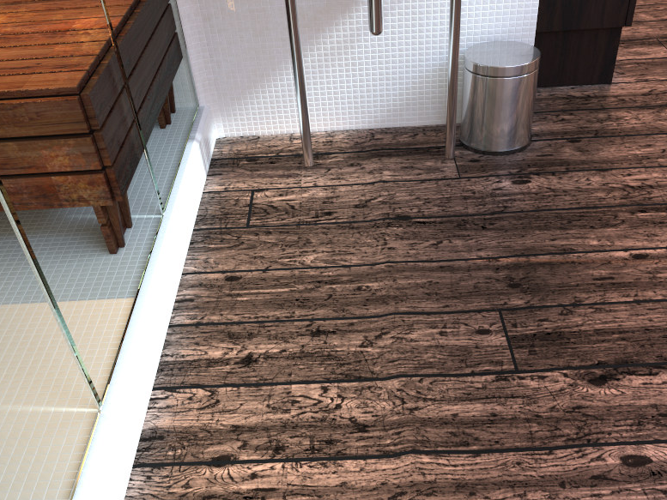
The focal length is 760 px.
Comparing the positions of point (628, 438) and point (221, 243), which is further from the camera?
point (221, 243)

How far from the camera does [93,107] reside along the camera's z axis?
1440 mm

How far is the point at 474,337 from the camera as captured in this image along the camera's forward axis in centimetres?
164

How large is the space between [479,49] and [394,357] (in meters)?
1.10

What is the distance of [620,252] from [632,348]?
0.36 metres

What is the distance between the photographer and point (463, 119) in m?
2.35

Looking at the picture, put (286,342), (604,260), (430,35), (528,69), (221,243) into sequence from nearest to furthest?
(286,342)
(604,260)
(221,243)
(528,69)
(430,35)

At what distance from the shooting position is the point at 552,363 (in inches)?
61.4

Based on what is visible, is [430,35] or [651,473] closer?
[651,473]

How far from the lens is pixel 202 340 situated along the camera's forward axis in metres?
1.69

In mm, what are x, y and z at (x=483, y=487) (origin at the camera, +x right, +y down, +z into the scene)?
(265, 420, 1319)

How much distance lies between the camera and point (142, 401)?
1493 mm

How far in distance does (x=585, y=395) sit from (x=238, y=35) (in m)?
1.50

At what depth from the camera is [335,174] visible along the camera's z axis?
7.52ft

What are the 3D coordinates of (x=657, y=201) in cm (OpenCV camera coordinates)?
(87, -13, 205)

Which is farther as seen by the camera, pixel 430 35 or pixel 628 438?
pixel 430 35

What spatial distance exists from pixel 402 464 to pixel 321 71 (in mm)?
1424

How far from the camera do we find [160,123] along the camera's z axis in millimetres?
1931

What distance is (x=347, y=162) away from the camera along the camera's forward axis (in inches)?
92.6

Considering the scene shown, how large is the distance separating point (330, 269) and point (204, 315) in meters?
0.33

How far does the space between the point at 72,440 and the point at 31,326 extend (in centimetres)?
23

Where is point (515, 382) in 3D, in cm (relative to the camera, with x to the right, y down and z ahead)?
(37, 27, 152)

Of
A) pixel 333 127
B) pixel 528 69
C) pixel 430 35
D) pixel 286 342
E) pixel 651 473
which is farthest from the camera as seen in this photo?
pixel 333 127
